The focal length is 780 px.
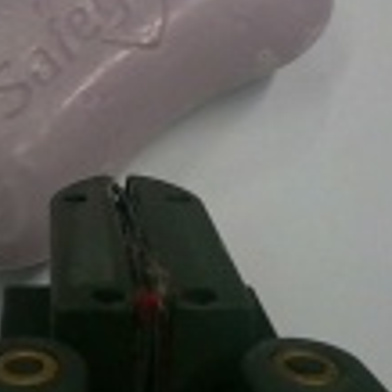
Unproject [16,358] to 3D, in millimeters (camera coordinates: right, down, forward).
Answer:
(-17, 16, 74)

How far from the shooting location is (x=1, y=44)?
126mm

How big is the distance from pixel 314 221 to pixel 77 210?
74mm

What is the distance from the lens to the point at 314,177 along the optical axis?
165 mm

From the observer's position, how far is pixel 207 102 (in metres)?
0.15

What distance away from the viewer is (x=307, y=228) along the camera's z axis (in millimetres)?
160

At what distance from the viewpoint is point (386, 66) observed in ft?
0.59

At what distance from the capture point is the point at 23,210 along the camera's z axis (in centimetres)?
12.3

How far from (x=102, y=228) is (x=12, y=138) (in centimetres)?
3.5

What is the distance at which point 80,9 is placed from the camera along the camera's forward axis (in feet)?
0.44

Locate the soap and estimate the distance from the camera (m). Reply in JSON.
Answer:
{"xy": [95, 59], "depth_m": 0.130}

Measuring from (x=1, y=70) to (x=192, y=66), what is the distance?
3.4 centimetres

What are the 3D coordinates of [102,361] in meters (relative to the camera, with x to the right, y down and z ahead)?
(-0.010, 0.017, 0.079)

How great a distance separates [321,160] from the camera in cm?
16.8
